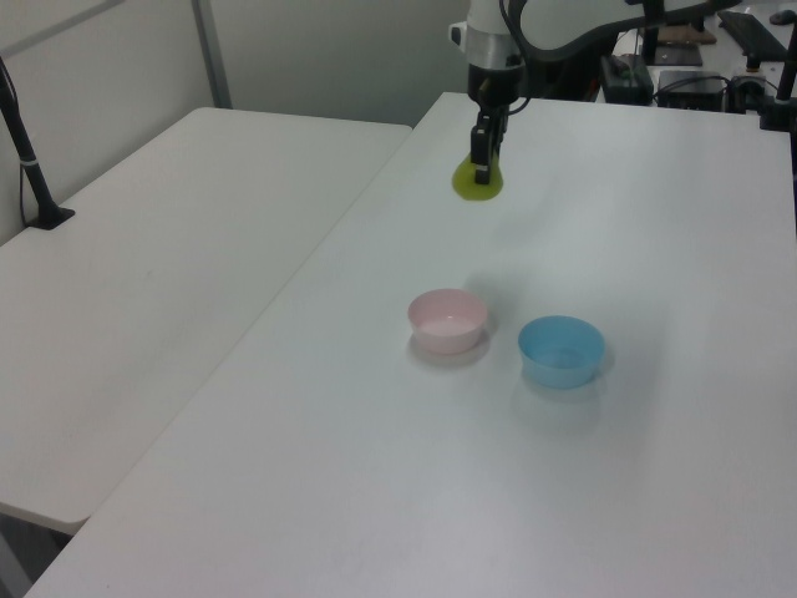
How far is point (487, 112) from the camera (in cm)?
105.0
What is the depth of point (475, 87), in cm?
104.0
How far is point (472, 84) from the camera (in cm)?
104.3
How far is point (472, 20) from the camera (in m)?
0.986
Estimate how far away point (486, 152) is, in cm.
106.1
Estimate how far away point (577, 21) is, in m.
0.846
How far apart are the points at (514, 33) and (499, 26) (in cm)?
8.6
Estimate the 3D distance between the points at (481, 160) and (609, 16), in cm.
29.1
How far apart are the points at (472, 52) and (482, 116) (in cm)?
9.0
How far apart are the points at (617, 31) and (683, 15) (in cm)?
7.0
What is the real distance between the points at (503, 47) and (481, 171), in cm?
18.8
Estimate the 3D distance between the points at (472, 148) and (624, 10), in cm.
29.4
